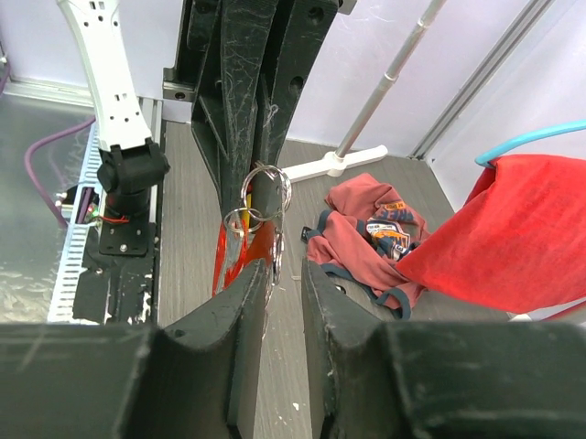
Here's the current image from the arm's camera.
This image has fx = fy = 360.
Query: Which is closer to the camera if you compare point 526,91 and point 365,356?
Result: Point 365,356 sits closer.
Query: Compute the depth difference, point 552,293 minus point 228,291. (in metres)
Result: Around 0.436 metres deeper.
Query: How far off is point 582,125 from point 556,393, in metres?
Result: 0.443 metres
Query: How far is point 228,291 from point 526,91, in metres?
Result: Looks like 0.911 metres.
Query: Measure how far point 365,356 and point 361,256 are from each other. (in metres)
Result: Just about 0.620 metres.
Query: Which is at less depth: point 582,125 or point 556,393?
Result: Point 556,393 is closer.
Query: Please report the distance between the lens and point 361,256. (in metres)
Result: Roughly 0.648 metres from the viewpoint.
